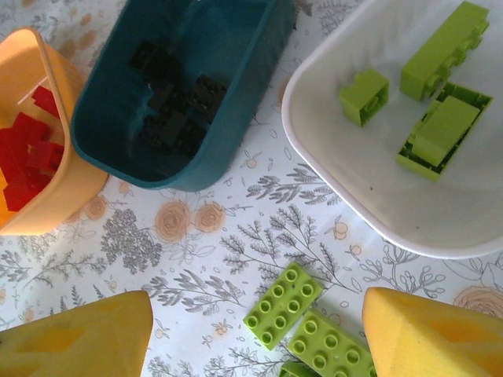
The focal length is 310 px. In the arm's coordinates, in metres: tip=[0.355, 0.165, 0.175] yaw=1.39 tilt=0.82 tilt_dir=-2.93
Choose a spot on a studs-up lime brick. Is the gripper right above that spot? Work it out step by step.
Studs-up lime brick: at (294, 290)
Where the gripper would land: (334, 290)
Gap right in the image: about -0.028 m
Gap up in the image: about 0.000 m
Image right, in the arm's axes = (cos(yaw), sin(yaw)) = (cos(1.39), sin(1.39)) = (0.180, 0.984)
Image up, in the arm's axes = (-sin(yaw), cos(yaw)) = (-0.984, 0.180)
Move = gap right * image right + gap up * image up = -0.028 * (0.180, 0.984) + 0.000 * (-0.984, 0.180) = (-0.005, -0.028) m
New position = tip + move = (0.355, 0.165) + (-0.005, -0.028) = (0.350, 0.137) m
Distance to move = sqrt((-0.005)^2 + (-0.028)^2) = 0.028 m
Lined up (within 0.02 m)? 0.028 >= 0.02, so no
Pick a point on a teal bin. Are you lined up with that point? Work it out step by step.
Teal bin: at (231, 41)
Where the gripper would land: (334, 290)
Gap right in the image: about -0.082 m
Gap up in the image: about 0.252 m
Image right, in the arm's axes = (cos(yaw), sin(yaw)) = (cos(1.39), sin(1.39)) = (0.180, 0.984)
Image up, in the arm's axes = (-sin(yaw), cos(yaw)) = (-0.984, 0.180)
Move = gap right * image right + gap up * image up = -0.082 * (0.180, 0.984) + 0.252 * (-0.984, 0.180) = (-0.263, -0.035) m
New position = tip + move = (0.355, 0.165) + (-0.263, -0.035) = (0.092, 0.130) m
Distance to move = sqrt((-0.263)^2 + (-0.035)^2) = 0.265 m
Lined up (within 0.02 m)? 0.265 >= 0.02, so no
